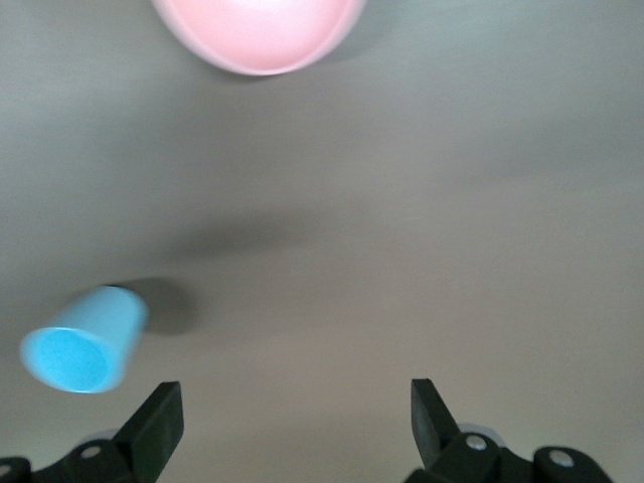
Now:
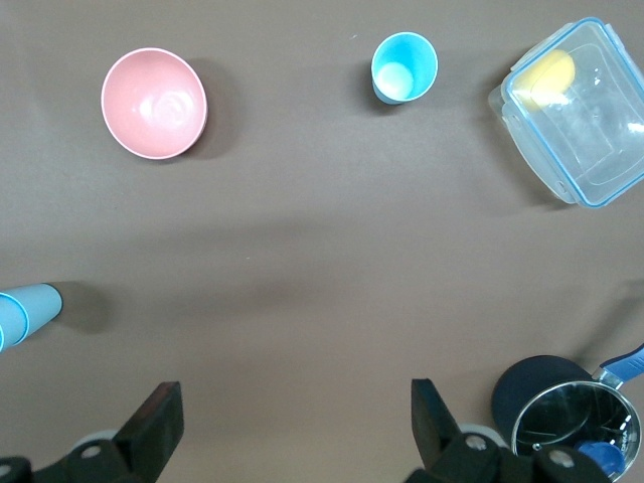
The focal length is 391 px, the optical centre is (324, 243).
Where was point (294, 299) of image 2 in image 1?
[480, 271]
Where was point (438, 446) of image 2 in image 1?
on the gripper
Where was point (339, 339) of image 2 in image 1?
[540, 316]
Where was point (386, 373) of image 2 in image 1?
[600, 349]
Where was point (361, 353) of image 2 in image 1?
[569, 330]
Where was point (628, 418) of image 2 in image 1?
out of view
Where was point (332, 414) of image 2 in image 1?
[517, 398]
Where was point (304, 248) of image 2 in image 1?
[504, 197]
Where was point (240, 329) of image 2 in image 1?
[399, 317]
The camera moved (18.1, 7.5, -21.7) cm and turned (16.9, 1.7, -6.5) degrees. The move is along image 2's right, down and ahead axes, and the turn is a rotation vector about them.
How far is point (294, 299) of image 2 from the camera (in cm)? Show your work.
In image 1: (480, 271)
Lens distortion: small
With the camera's turn undone = (480, 271) rotated by (-16.9, -1.7, 6.5) degrees = (467, 410)
Parallax in x = 467 - 294 = 173 px
Pixels from centre = 467 - 324 = 143 px
Depth = (focal length * move right - pixels from centre * move ahead) / parallax = (391 * 18.1 - 143 * (-21.7)) / 173 = (7077.1 - (-3103.1)) / 173 = 10180.2 / 173 = 58.8 cm
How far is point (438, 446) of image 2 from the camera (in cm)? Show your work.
In image 1: it moves with the camera, so can't triangulate
Depth by eye ~ 11.4 cm
